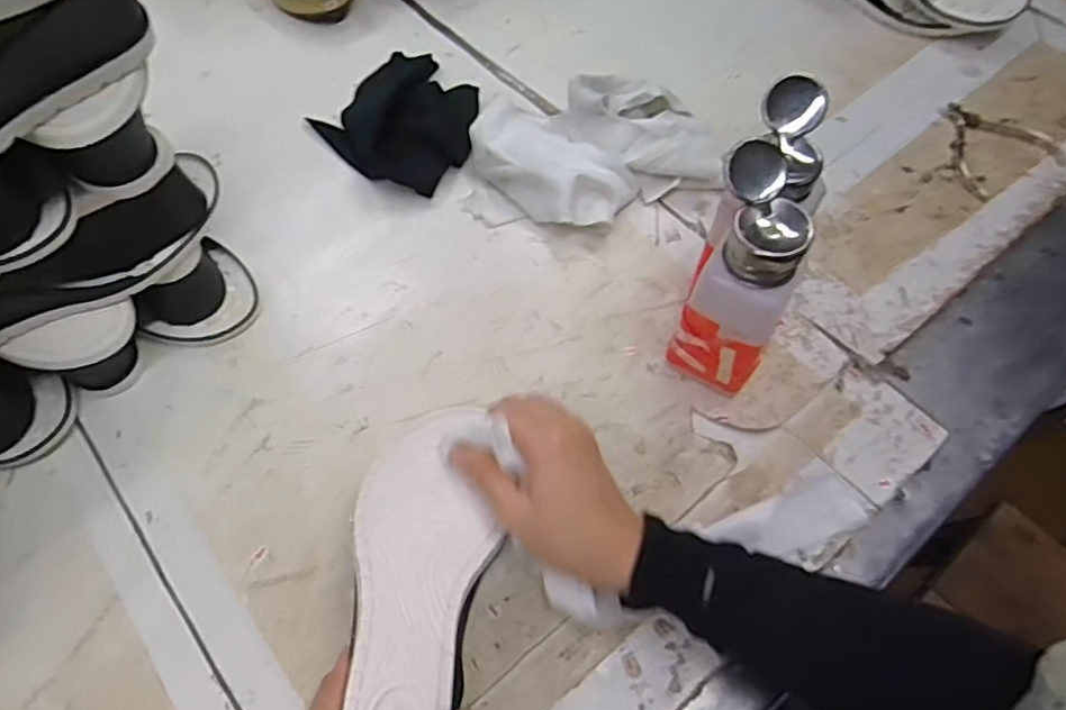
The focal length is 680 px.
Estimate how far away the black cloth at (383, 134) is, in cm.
57.8
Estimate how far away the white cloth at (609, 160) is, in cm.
53.8
